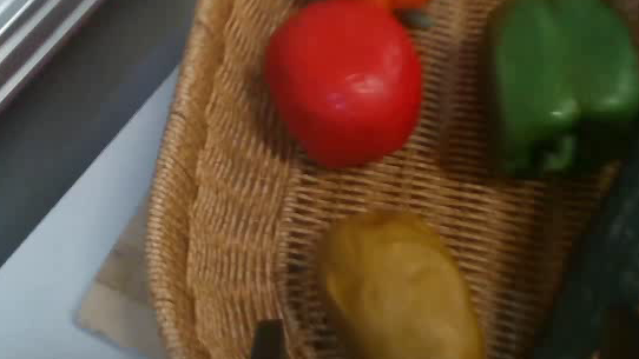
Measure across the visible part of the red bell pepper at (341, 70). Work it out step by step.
True size ≈ 7.8 cm
Edge pixels: (313, 3), (378, 159)
Apparent size = √((378 - 313)² + (159 - 3)²) = 169 px
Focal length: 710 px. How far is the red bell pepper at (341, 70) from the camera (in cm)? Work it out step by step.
Distance = focal length · true size / apparent size = 710 · 7.8 / 169 = 32.8 cm
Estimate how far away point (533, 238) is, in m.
0.346
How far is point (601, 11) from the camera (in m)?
0.322
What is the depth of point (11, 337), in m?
0.365
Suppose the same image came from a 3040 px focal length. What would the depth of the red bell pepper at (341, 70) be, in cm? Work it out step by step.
Distance = focal length · true size / apparent size = 3040 · 7.8 / 169 = 140.3 cm
